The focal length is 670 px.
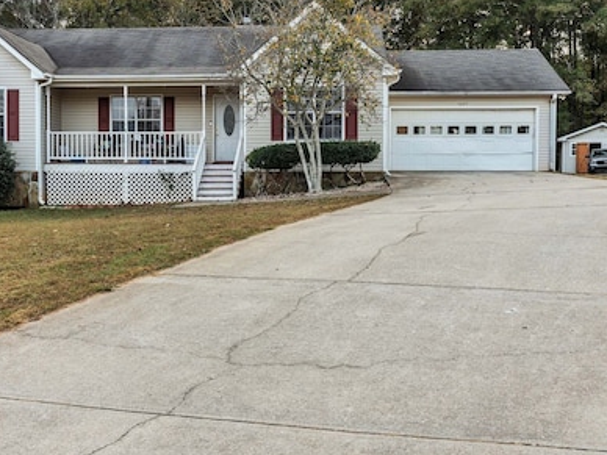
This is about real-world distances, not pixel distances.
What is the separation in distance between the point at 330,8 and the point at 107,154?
6.99 meters

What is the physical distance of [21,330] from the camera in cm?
549

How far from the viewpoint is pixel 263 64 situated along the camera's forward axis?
1616cm

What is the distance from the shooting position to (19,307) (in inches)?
242

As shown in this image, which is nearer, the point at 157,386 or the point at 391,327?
the point at 157,386

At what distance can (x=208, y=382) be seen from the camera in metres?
4.33

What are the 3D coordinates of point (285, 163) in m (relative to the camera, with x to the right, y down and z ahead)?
(-0.48, -1.69, 17.64)

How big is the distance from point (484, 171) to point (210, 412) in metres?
19.2

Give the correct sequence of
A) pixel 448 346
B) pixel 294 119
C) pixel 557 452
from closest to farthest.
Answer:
pixel 557 452
pixel 448 346
pixel 294 119

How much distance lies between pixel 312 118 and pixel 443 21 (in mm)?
18599

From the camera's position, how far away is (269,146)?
18.0 metres

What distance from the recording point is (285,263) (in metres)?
7.96

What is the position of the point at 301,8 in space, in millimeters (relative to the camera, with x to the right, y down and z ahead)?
(-61, -5111, 15583)

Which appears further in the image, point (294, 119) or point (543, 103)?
point (543, 103)

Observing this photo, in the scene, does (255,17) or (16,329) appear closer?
(16,329)

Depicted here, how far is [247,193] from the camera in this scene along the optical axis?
1828 cm

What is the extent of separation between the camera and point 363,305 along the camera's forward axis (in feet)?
20.0

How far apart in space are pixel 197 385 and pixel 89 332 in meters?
1.59

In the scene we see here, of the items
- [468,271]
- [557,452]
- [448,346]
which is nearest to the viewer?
[557,452]

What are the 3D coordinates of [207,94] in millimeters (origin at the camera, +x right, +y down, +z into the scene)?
(-2732, -3768, 18873)

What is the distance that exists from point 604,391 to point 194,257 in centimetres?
540

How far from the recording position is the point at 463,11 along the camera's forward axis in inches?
1242

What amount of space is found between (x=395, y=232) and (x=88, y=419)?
6.74 m
